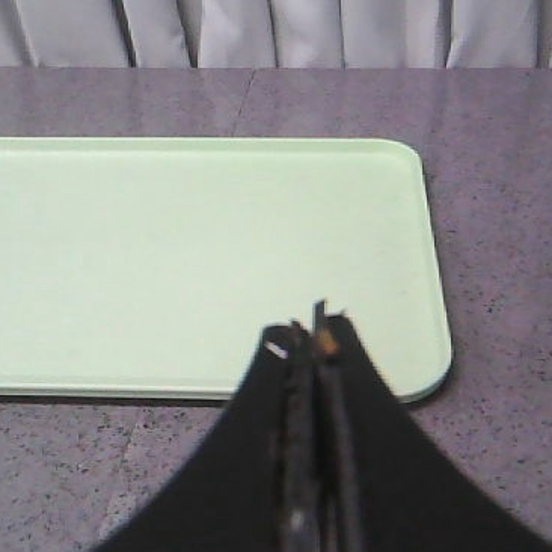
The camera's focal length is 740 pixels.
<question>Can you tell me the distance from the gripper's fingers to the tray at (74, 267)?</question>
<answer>38.6 centimetres</answer>
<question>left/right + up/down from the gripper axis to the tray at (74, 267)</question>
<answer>left by 14.6 centimetres; down by 15.0 centimetres</answer>
